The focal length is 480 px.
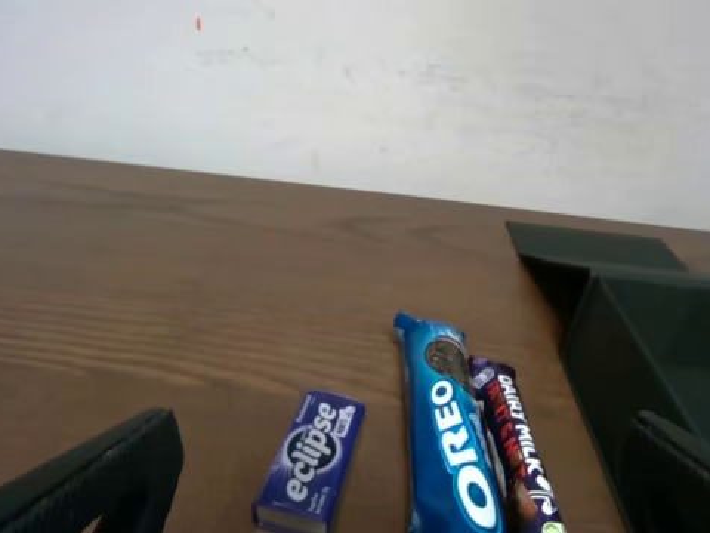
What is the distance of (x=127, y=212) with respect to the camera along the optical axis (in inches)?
20.61

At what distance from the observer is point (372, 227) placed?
1.765ft

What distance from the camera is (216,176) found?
62.2 centimetres

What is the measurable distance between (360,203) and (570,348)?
313 millimetres

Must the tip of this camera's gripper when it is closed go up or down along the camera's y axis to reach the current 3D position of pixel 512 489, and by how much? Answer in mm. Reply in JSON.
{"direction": "down", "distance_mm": 86}

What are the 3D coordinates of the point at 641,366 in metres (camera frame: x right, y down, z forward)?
(0.167, 0.058, 0.265)

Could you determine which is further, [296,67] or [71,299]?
[296,67]

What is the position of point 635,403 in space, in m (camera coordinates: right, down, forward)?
(0.163, 0.080, 0.265)

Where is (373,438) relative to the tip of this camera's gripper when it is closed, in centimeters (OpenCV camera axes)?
(0.4, 7.4, 20.4)

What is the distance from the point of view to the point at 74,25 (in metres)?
0.571

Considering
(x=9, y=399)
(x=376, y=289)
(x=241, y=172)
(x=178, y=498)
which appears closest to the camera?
(x=178, y=498)

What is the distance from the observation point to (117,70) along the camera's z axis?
590 mm

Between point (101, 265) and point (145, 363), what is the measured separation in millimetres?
140

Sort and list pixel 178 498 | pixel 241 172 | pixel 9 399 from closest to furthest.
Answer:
pixel 178 498 < pixel 9 399 < pixel 241 172

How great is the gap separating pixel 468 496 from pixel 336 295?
0.228 m

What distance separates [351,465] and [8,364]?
236mm

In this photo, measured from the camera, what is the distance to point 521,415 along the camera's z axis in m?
0.282

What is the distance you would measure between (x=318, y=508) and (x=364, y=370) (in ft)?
0.404

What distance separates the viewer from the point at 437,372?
29.2 cm

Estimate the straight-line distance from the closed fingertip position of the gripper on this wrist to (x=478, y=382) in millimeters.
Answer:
232

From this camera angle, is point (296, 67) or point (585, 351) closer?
point (585, 351)

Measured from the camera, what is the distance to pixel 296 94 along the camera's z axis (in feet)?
1.921

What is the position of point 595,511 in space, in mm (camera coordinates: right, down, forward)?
(138, 141, 264)

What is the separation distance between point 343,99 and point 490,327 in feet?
1.107

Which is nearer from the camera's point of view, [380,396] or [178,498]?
[178,498]

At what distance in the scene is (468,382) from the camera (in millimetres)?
292

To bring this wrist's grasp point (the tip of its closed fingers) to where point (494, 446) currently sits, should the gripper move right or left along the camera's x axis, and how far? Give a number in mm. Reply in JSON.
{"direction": "right", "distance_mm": 75}
